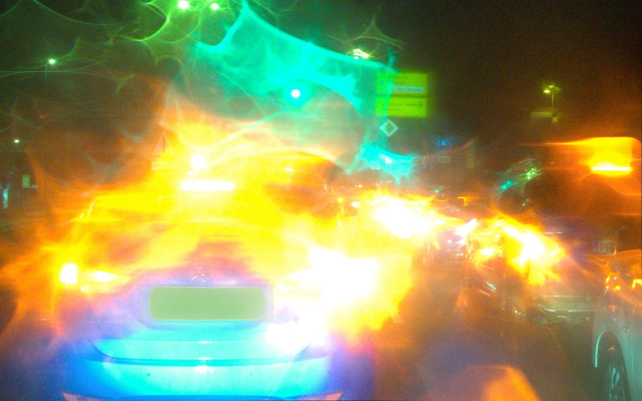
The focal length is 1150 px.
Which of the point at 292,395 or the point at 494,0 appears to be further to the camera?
the point at 494,0

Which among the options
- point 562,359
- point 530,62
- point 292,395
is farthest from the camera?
point 530,62

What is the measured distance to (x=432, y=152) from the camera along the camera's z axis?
46.1 m

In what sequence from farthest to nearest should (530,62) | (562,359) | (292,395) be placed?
(530,62), (562,359), (292,395)

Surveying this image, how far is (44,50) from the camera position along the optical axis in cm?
1507

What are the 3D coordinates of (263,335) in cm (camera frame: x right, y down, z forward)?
(-27, 67, 561)

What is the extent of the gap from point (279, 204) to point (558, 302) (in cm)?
465

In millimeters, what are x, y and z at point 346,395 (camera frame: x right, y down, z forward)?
(135, 975, 5632)

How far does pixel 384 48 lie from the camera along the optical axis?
49631mm

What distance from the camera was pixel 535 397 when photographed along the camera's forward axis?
8.29 meters

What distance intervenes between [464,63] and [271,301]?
44.8m

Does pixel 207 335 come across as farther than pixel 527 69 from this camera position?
No

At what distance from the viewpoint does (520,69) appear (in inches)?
1937

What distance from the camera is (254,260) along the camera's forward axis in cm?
564

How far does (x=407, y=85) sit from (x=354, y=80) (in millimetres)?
2283

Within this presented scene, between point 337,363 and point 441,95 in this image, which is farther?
point 441,95

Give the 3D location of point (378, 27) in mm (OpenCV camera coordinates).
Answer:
(2555, -7264, 49581)

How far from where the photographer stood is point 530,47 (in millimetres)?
49040

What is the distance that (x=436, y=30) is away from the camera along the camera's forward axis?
49562mm

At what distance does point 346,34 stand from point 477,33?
5609 mm

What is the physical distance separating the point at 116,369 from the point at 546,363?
513cm

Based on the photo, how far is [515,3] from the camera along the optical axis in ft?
161

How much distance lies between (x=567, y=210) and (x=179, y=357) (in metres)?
5.13
